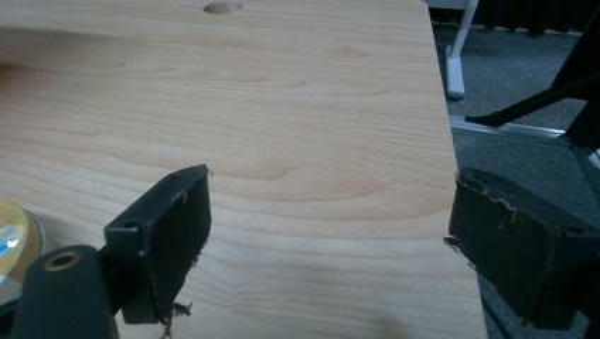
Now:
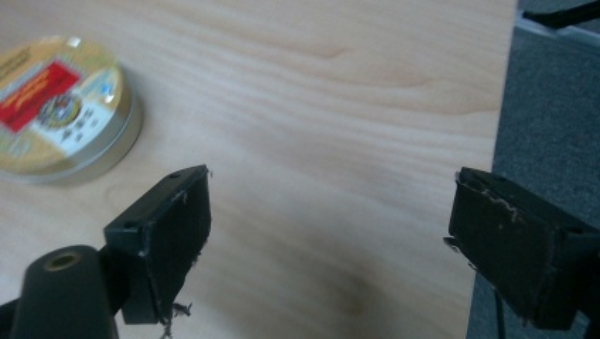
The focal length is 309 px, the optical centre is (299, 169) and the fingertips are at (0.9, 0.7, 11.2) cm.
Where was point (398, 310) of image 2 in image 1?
out of view
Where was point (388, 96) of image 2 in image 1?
[343, 209]
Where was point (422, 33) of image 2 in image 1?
[365, 142]
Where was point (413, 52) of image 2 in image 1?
[361, 161]
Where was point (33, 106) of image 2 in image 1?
out of view
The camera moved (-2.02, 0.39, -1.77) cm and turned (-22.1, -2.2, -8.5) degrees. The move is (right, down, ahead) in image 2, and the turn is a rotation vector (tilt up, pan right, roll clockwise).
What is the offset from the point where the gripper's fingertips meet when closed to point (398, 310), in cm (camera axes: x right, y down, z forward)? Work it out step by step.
In image 1: out of view, so can't triangulate
Depth ≈ 13.0 cm
Right of the camera = (x − centre x) × depth / focal length = (398 − 299) × 13.0 / 309 = 4.2 cm
Down from the camera = (y − centre y) × depth / focal length = (310 − 169) × 13.0 / 309 = 5.9 cm
From the fingertips = (right, down, depth) − fingertips = (4.2, 5.9, 13.0) − (0.9, 0.7, 11.2) = (3.3, 5.2, 1.8) cm
Would closing now pinch that exact spot? no
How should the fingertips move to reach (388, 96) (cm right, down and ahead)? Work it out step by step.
In image 1: (343, 209)
Lens distortion: small
With the camera's turn undone = (343, 209) rotated by (22.1, 2.2, 8.5) degrees = (359, 95)
Parallax in x = 359 − 388 = -29 px
Pixels from centre = 359 − 299 = 60 px
Depth = (focal length × move right − pixels from centre × move ahead) / parallax = (309 × (-2.02) − 60 × (-1.77)) / (-29) = (-624.18 − (-106.2)) / (-29) = -517.98 / (-29) = 17.9 cm
Right of the camera = (x − centre x) × depth / focal length = (388 − 299) × 17.9 / 309 = 5.2 cm
Down from the camera = (y − centre y) × depth / focal length = (96 − 169) × 17.9 / 309 = -4.2 cm
From the fingertips = (right, down, depth) − fingertips = (5.2, -4.2, 17.9) − (0.9, 0.7, 11.2) = (4.3, -4.9, 6.7) cm
Would closing now pinch that exact spot? no
